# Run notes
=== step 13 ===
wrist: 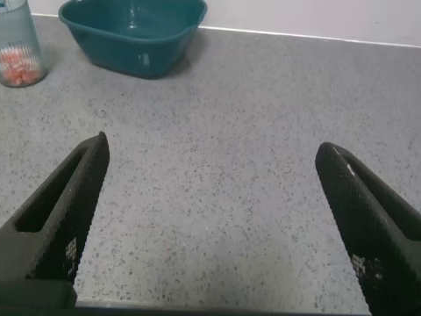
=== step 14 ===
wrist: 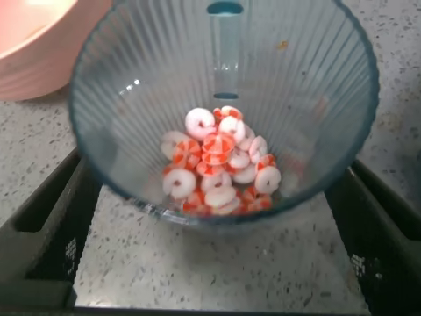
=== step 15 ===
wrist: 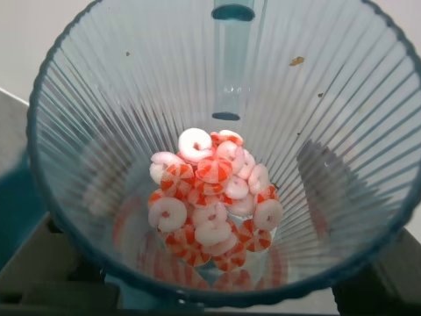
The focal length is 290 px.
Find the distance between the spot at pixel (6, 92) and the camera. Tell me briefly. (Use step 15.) Estimated at 37.3 centimetres.
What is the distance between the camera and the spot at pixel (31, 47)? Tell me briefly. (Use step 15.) Somewhere near 32.2 centimetres.
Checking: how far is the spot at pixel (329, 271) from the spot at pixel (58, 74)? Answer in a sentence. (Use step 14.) I'd say 19.4 centimetres.
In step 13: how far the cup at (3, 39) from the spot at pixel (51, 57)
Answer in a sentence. I get 12.2 centimetres.
